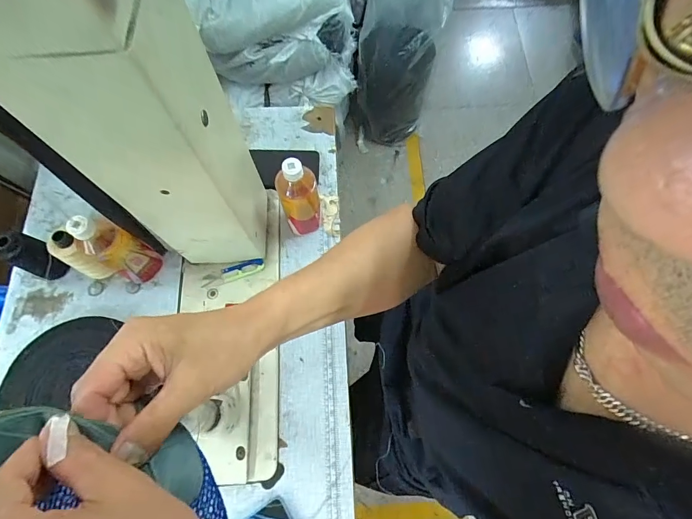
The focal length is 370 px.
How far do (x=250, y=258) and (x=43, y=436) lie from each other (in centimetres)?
48.9

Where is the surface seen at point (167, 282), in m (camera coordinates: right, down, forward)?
(-0.331, 0.043, 0.677)

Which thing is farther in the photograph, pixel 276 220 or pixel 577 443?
pixel 276 220

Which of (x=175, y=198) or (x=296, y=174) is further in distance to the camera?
(x=296, y=174)

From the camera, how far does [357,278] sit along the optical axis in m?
0.33

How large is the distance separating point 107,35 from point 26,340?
0.61 metres

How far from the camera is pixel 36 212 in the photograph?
69.8 centimetres

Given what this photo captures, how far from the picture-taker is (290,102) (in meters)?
1.28

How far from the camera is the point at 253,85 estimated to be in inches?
47.18

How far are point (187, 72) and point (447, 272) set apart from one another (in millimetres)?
337

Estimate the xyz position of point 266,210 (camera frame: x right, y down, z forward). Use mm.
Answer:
(-153, -93, 700)

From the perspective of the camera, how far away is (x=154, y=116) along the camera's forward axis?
1.103ft

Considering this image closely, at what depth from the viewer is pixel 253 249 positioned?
0.64 metres

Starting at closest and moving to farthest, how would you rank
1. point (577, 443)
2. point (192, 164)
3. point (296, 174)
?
point (577, 443)
point (192, 164)
point (296, 174)

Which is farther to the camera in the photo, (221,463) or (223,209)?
(221,463)

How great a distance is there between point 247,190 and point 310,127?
228 millimetres

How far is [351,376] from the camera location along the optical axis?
129.2 cm

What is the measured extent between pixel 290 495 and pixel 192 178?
18.84 inches

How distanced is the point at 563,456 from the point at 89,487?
0.25m

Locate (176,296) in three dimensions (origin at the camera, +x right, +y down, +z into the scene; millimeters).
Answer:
(-316, 69, 681)

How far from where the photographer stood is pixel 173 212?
48.7cm

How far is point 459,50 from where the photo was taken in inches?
52.86

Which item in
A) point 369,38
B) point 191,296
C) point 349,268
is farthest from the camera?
point 369,38
